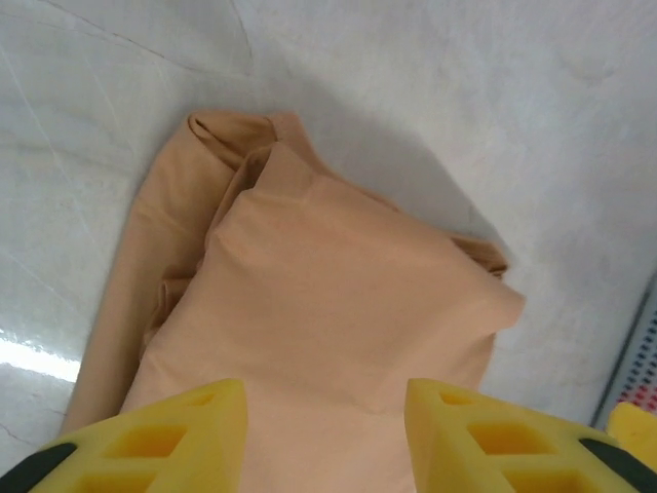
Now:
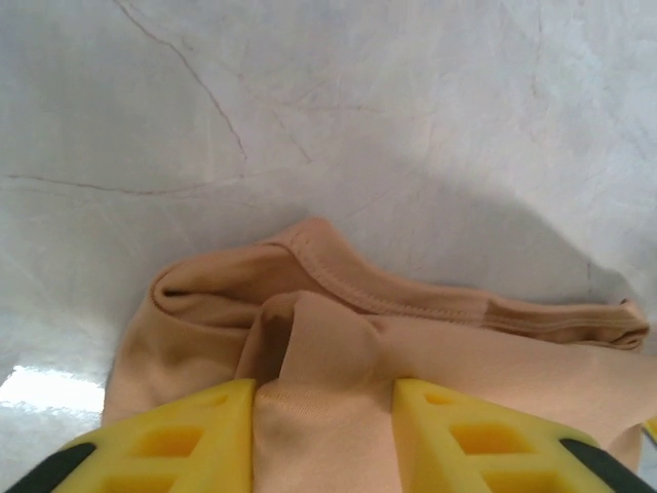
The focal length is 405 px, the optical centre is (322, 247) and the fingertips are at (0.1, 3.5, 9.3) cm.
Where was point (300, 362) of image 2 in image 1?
[270, 178]
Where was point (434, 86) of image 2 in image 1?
[375, 51]
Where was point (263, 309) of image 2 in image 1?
[248, 157]
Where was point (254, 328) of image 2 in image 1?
[240, 169]
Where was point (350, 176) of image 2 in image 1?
[314, 94]
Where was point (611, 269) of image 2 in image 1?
[487, 220]
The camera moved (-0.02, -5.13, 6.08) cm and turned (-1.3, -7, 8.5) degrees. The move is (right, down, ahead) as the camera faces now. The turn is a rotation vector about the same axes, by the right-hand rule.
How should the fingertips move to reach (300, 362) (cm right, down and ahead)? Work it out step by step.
In image 1: (270, 178)
Lens distortion: small
With the camera's turn undone = (270, 178) rotated by (1.3, 7, -8.5) degrees = (309, 174)
Parallax in y = 174 − 362 = -188 px
Pixels from centre = 174 − 247 = -73 px
Depth = (focal length × move down − pixels from centre × move ahead) / parallax = (405 × (-5.13) − (-73) × 6.08) / (-188) = (-2077.65 − (-443.84)) / (-188) = -1633.81 / (-188) = 8.7 cm
Right of the camera = (x − centre x) × depth / focal length = (300 − 322) × 8.7 / 405 = -0.5 cm
Down from the camera = (y − centre y) × depth / focal length = (362 − 247) × 8.7 / 405 = 2.5 cm
From the fingertips = (right, down, depth) − fingertips = (-0.5, 2.5, 8.7) − (0.1, 3.5, 9.3) = (-0.6, -1.0, -0.6) cm
Would the fingertips close on that exact spot? maybe
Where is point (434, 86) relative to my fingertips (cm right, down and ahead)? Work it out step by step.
In image 1: (375, 51)
Lens distortion: small
With the camera's turn undone = (375, 51) rotated by (1.3, 7, -8.5) degrees = (396, 26)
Parallax in y = 26 − 86 = -60 px
Pixels from centre = 26 − 247 = -221 px
Depth = (focal length × move down − pixels from centre × move ahead) / parallax = (405 × (-5.13) − (-221) × 6.08) / (-60) = (-2077.65 − (-1343.68)) / (-60) = -733.97 / (-60) = 12.2 cm
Right of the camera = (x − centre x) × depth / focal length = (434 − 322) × 12.2 / 405 = 3.4 cm
Down from the camera = (y − centre y) × depth / focal length = (86 − 247) × 12.2 / 405 = -4.8 cm
From the fingertips = (right, down, depth) − fingertips = (3.4, -4.8, 12.2) − (0.1, 3.5, 9.3) = (3.3, -8.3, 2.9) cm
Would the fingertips close on that exact spot? no
